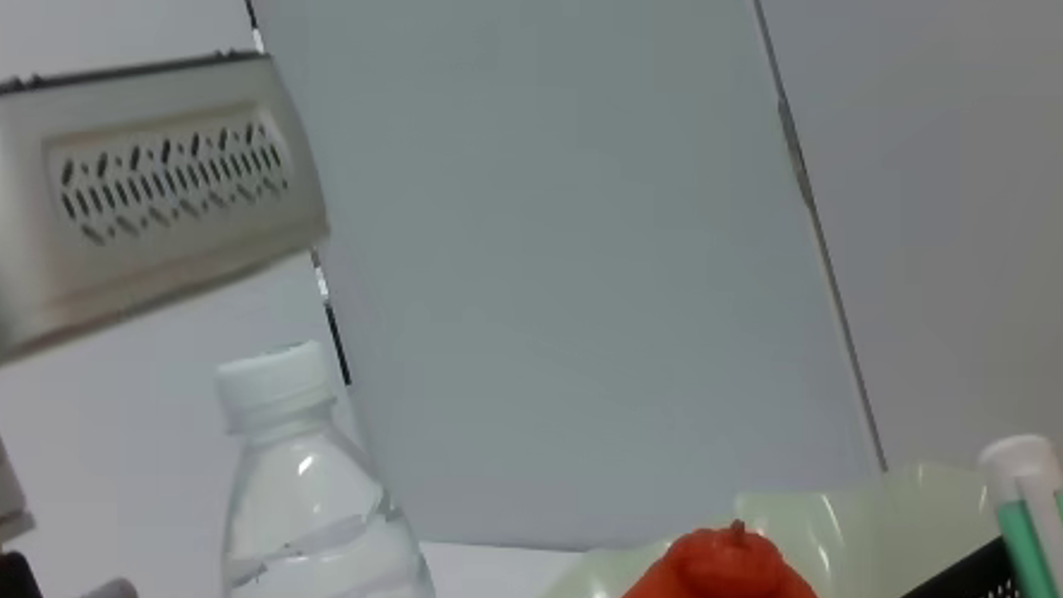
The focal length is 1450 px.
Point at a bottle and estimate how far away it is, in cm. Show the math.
Position in the image: (322, 560)
Edges: (223, 556), (406, 518)
Span in the image = sqrt((406 - 223)^2 + (556 - 518)^2) = 187 px
Physical span: about 5.4 cm
Distance = focal length * physical span / span in the image = 1450 * 5.4 / 187 = 41.9 cm
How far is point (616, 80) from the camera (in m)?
0.721
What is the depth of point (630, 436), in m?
0.761
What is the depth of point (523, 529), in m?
0.842
